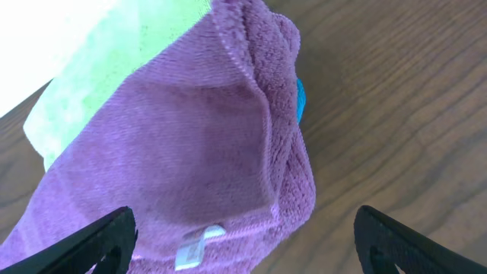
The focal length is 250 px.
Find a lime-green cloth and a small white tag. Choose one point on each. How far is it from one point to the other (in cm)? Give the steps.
Lime-green cloth: at (144, 23), depth ≈ 20.4 cm
Small white tag: at (190, 253), depth ≈ 13.7 cm
Difference across the image ≈ 16.7 cm
Depth difference = 20.4 − 13.7 = 6.7 cm
Total distance = √(difference across the image² + depth difference²) = √(16.7² + 6.7²) = 18.0 cm
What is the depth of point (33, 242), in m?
0.195
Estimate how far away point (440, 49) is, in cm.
18.8
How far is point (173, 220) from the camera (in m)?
0.145
